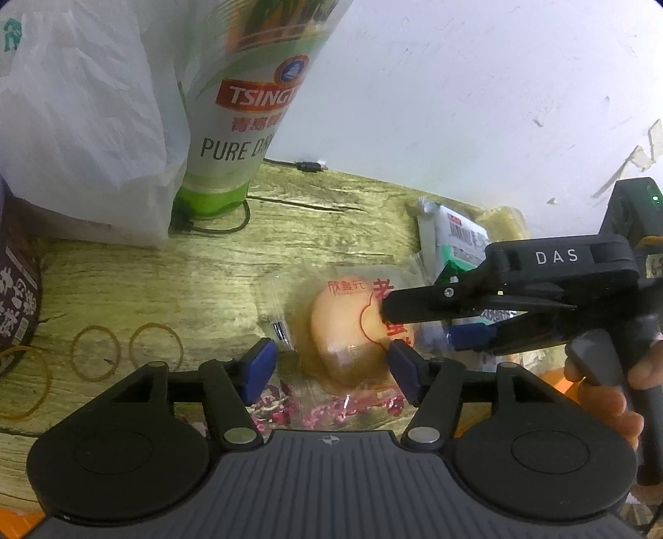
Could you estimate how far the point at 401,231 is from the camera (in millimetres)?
273

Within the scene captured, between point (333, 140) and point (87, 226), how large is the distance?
0.182 meters

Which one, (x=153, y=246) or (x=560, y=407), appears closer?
(x=560, y=407)

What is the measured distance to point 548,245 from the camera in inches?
3.42

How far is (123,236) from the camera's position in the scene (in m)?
0.142

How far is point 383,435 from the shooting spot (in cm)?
6.2

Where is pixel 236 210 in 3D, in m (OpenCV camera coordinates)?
(-0.064, -0.041, 0.200)

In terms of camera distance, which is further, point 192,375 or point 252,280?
point 252,280

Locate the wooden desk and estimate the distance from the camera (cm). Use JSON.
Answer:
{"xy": [206, 270], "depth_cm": 17.4}

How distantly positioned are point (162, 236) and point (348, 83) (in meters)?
0.148

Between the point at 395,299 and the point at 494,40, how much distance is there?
0.631 feet

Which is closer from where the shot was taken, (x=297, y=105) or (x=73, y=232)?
(x=73, y=232)

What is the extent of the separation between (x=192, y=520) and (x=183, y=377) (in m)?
0.056

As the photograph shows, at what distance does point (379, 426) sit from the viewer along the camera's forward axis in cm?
18.3

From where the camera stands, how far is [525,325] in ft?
0.539

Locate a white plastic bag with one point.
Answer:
(82,125)

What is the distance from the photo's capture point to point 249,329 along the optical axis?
17.2 cm

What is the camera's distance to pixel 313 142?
0.732 feet

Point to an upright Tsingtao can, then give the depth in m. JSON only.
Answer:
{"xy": [231, 125], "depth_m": 0.120}

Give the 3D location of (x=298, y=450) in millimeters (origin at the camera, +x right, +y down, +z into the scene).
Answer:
(-7, 37, 57)
